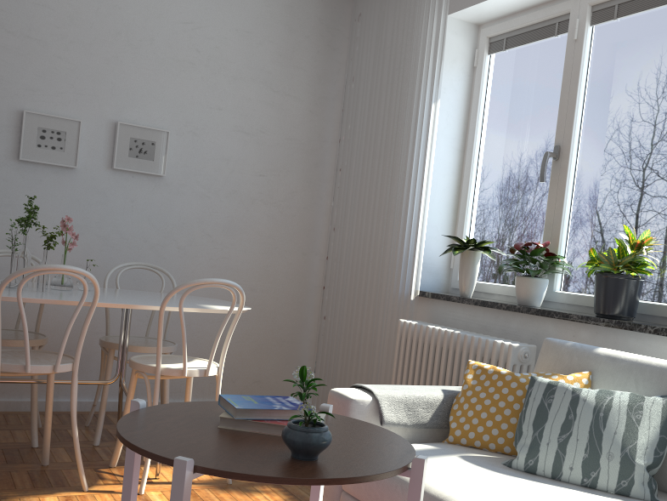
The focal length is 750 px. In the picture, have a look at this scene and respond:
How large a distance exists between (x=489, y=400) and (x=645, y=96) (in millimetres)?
1598

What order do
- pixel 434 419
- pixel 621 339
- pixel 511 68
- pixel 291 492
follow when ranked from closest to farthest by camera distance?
pixel 434 419 < pixel 621 339 < pixel 291 492 < pixel 511 68

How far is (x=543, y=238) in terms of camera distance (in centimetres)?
369

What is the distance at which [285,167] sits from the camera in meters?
4.98

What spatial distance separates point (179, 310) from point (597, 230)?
190cm

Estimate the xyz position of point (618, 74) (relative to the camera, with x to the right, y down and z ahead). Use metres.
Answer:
(1.28, -0.79, 3.45)

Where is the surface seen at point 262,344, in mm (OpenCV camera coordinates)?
(-472, 619, 4955)

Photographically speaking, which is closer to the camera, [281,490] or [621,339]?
[621,339]

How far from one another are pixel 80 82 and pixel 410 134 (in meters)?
1.91

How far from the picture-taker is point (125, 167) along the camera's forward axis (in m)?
4.44

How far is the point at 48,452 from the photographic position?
3274 millimetres

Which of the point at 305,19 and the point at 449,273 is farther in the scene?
the point at 305,19

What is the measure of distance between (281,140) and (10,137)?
1.65m

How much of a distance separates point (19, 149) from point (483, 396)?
294 cm

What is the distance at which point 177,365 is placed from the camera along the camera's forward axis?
3.30 m

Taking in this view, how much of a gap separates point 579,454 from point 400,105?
8.56ft

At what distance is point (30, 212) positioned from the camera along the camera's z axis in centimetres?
337

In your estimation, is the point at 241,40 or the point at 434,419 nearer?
the point at 434,419

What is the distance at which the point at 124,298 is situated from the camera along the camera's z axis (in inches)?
135

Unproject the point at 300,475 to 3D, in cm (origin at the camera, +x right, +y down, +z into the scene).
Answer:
(-6, 39, 128)

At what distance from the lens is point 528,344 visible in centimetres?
328

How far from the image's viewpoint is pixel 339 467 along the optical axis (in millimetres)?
1355

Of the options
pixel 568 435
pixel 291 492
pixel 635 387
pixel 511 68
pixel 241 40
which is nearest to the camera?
pixel 568 435
